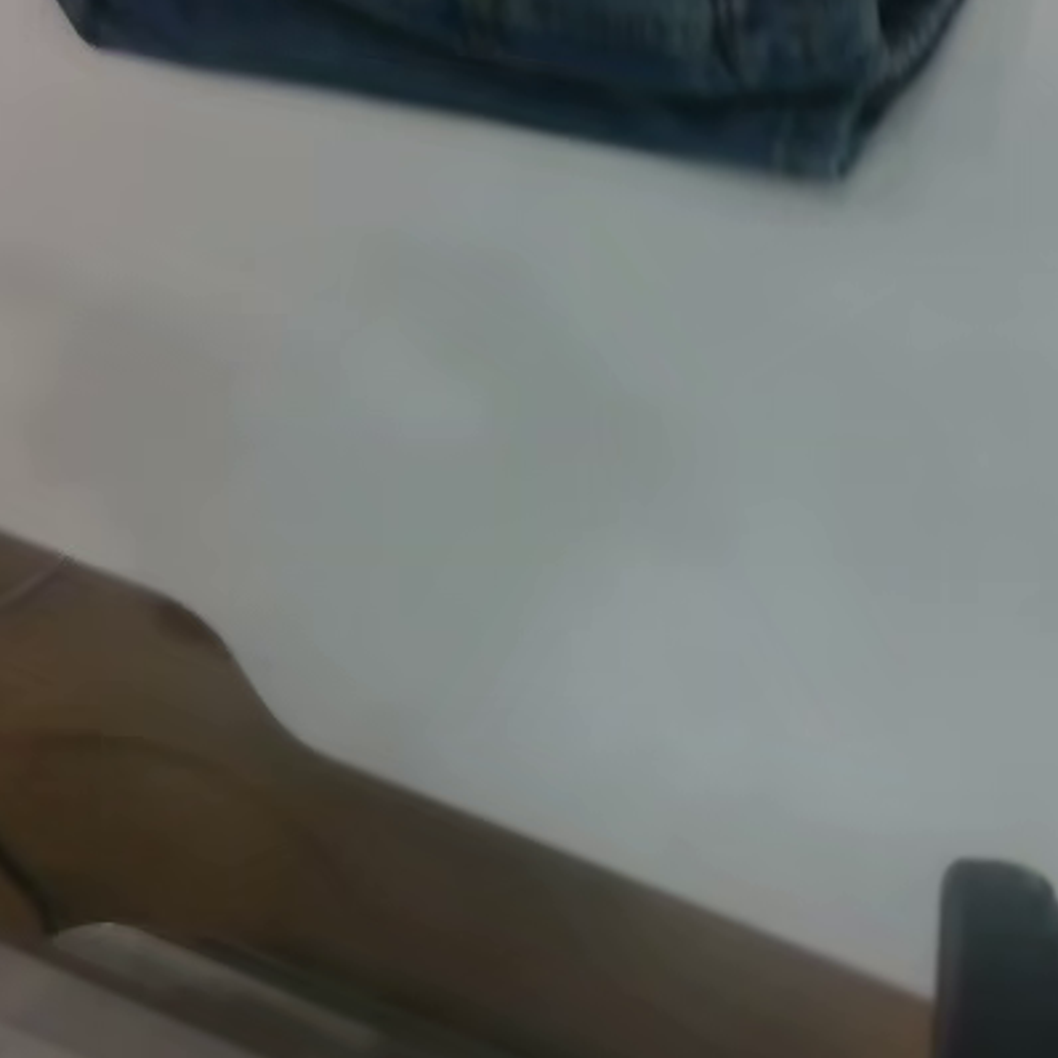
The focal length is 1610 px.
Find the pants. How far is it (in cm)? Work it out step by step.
Pixel: (556, 6)
Edges: (78, 33), (945, 33)
Apparent size = 945 - 78 = 867 px
Physical size ≈ 26.0 cm
Distance from the camera = focal length × physical size / apparent size = 1610 × 26.0 / 867 = 48.3 cm
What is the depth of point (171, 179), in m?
0.48
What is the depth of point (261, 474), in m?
0.46
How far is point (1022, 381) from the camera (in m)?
0.45
